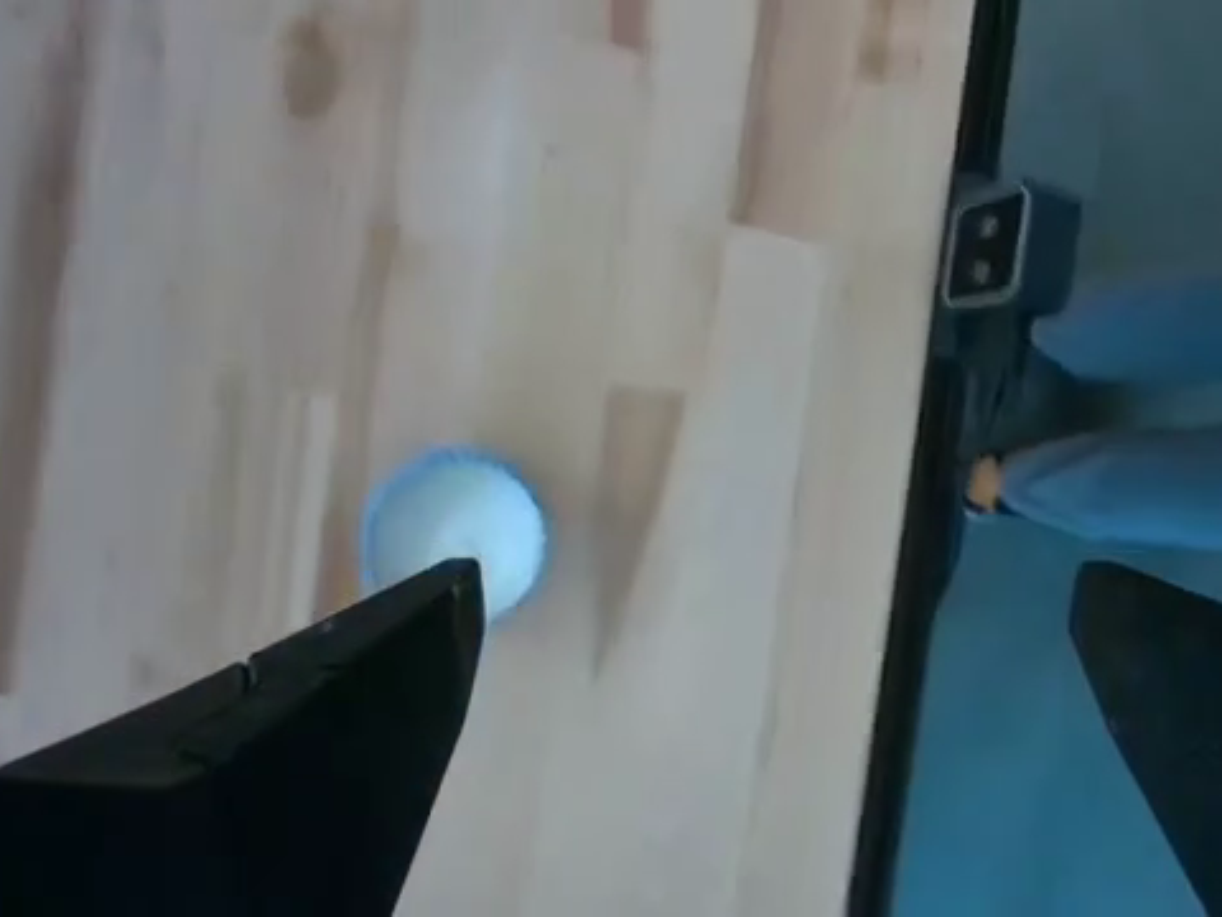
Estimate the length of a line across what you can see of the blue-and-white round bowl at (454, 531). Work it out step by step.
Physical size ≈ 6.3 cm
Edge pixels: (365, 508), (548, 551)
Apparent size = √((548 - 365)² + (551 - 508)²) = 188 px
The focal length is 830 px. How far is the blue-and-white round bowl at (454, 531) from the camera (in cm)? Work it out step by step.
Distance = focal length · physical size / apparent size = 830 · 6.3 / 188 = 27.8 cm
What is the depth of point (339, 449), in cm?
30.2
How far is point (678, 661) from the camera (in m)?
0.344
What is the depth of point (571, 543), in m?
0.328
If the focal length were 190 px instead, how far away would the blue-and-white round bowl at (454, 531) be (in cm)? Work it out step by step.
Distance = focal length · physical size / apparent size = 190 · 6.3 / 188 = 6.4 cm
